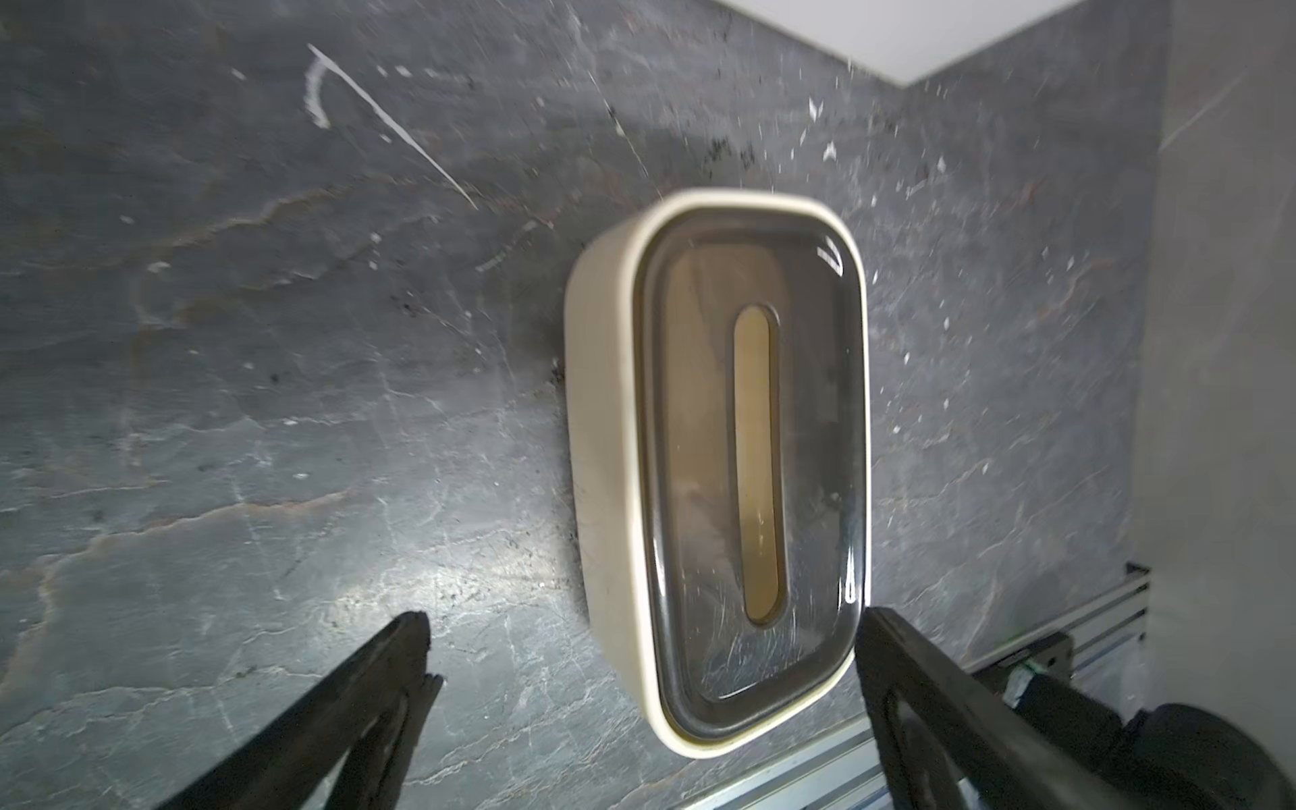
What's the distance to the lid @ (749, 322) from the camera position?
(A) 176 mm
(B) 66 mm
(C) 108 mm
(A)
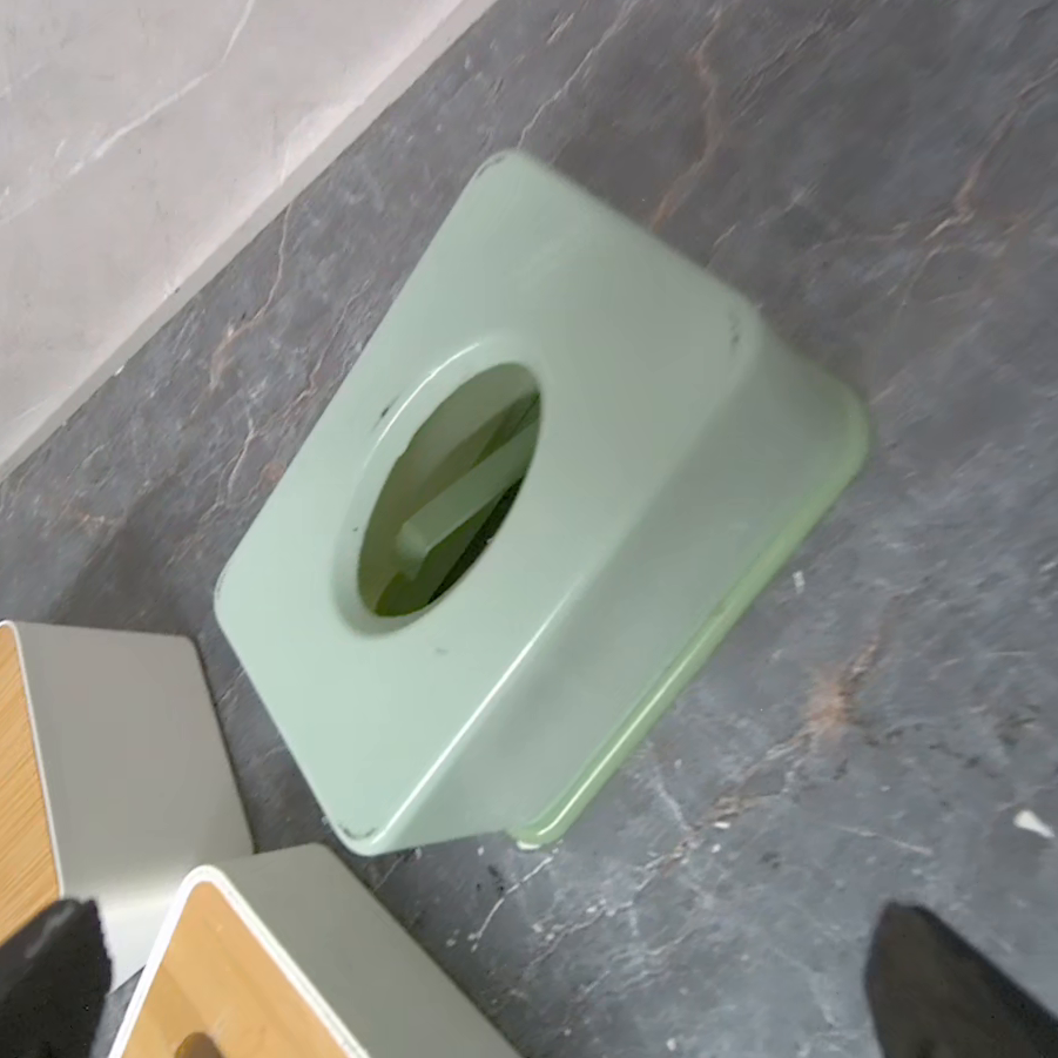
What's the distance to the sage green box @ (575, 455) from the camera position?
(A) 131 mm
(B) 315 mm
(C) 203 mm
(C)
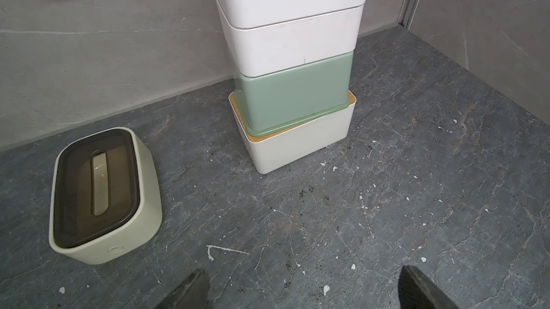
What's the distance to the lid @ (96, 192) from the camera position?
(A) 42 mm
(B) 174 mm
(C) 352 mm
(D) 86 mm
(C)
